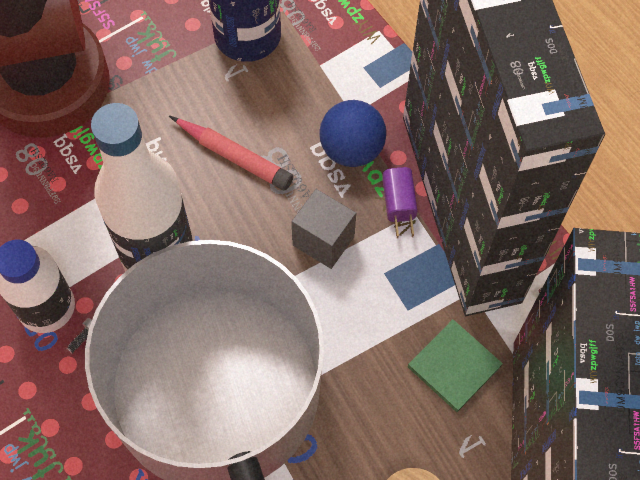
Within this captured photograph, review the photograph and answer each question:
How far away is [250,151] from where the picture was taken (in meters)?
0.939

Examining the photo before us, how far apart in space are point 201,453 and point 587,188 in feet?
3.089

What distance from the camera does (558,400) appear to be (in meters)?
0.682

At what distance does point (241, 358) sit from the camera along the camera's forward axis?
874 mm

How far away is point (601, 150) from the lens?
1640 mm

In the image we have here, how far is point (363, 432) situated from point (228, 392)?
4.34 inches

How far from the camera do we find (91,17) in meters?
1.011

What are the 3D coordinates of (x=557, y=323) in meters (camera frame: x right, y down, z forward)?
(0.153, 0.054, 0.706)

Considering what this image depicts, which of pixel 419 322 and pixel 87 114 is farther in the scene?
pixel 87 114

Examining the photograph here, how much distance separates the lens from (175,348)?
0.878m

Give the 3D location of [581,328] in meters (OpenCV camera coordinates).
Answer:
(0.155, 0.053, 0.652)

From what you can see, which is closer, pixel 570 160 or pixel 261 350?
pixel 570 160

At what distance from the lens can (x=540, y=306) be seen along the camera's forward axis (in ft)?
2.537

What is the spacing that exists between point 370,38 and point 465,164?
26.3 centimetres

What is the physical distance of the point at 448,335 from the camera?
0.879m

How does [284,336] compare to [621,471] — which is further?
[284,336]

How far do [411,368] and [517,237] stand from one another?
0.543 ft
